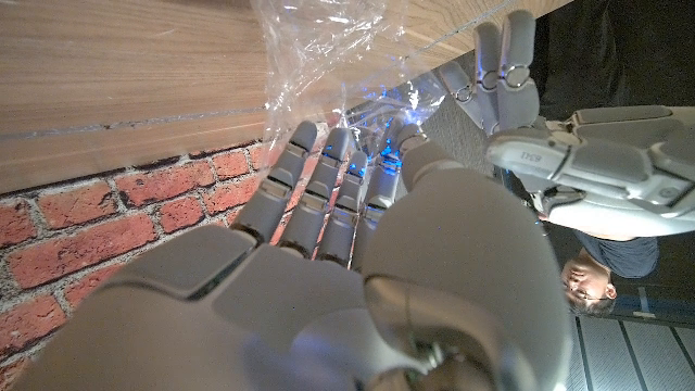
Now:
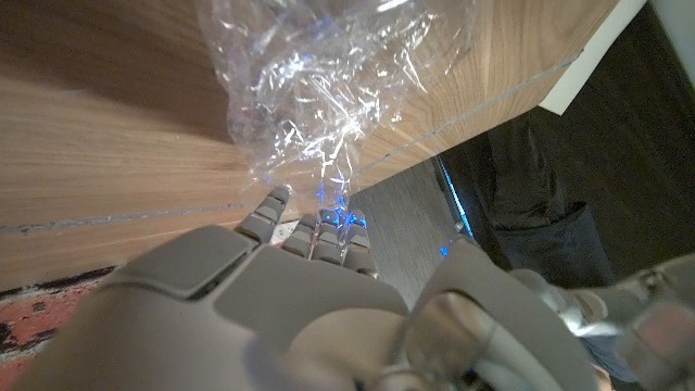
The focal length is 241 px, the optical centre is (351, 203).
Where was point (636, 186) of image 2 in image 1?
out of view
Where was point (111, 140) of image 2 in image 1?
[183, 62]
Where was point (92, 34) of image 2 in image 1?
out of view
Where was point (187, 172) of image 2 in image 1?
[231, 81]
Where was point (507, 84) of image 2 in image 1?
out of view
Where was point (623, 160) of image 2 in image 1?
out of view
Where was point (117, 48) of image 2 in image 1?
out of view
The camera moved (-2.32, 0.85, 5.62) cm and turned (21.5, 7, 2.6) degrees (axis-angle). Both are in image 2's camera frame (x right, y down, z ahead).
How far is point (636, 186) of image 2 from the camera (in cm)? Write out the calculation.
Same point in image 1: out of view, so can't triangulate
Estimated depth ≈ 117.6 cm
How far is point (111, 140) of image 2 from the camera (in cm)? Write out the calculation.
Same point in image 1: (183, 62)
Lens distortion: small, but non-square pixels can throw off triangulation
Estimated depth ≈ 12.3 cm
